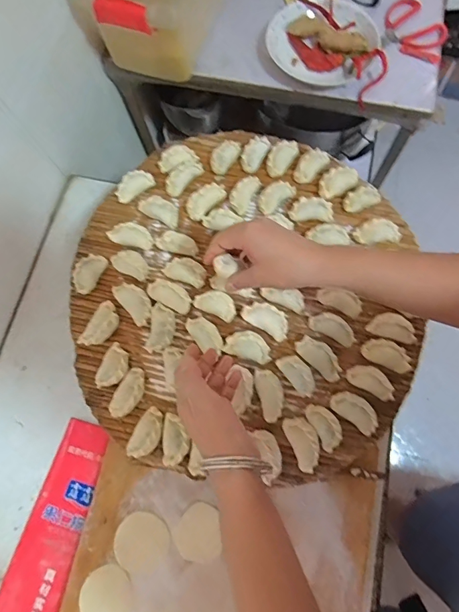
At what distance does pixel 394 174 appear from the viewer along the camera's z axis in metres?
1.78

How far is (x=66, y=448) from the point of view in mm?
616

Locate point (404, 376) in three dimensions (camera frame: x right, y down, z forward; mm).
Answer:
(213, 84, 492)

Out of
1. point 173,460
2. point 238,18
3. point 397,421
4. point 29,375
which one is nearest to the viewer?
point 173,460

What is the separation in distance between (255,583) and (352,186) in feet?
1.50

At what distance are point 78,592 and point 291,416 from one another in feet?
1.16

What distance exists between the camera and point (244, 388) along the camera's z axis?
0.48 metres

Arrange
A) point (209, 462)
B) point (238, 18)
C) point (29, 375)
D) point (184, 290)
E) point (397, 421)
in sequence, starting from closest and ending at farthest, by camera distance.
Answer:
point (209, 462)
point (184, 290)
point (29, 375)
point (238, 18)
point (397, 421)

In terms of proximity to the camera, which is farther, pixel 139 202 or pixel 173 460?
pixel 139 202

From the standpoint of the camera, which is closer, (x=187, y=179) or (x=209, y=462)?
(x=209, y=462)

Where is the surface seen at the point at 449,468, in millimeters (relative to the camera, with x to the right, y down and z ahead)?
(686, 499, 1275)

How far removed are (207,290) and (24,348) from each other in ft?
1.08

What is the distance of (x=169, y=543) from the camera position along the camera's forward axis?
56.1cm

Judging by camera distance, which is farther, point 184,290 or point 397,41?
point 397,41

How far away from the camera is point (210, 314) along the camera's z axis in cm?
52.1

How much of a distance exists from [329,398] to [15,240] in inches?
20.60

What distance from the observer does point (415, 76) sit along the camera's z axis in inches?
27.41

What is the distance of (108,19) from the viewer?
580 mm

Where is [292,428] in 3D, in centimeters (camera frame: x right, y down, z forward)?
(7.3, 13.8, 47.4)

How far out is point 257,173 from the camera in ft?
1.88

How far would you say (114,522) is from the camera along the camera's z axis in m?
0.57

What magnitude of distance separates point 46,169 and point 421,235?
6.180 ft

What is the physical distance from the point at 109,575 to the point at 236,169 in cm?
56.0
